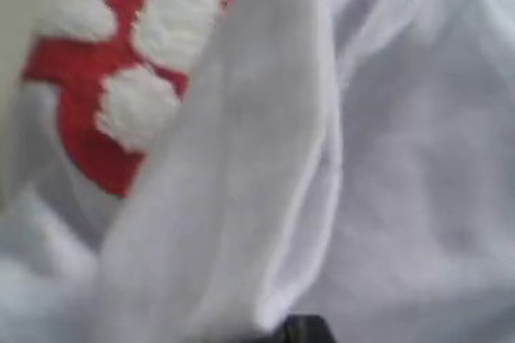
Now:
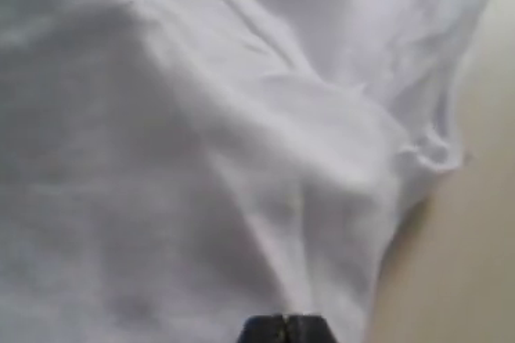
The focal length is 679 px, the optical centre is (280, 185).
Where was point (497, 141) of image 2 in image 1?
out of view
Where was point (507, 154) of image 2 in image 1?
out of view
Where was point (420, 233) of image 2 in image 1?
out of view
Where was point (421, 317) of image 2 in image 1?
out of view
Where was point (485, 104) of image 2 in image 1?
out of view
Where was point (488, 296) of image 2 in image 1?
out of view
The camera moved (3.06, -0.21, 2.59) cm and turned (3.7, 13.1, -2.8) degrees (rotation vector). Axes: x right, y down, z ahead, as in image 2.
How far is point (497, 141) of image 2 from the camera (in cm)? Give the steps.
Match in image 1: out of view, so can't triangulate
Depth by eye: about 22.3 cm
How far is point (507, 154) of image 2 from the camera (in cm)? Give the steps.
Match in image 1: out of view, so can't triangulate
Depth by eye: about 22.1 cm
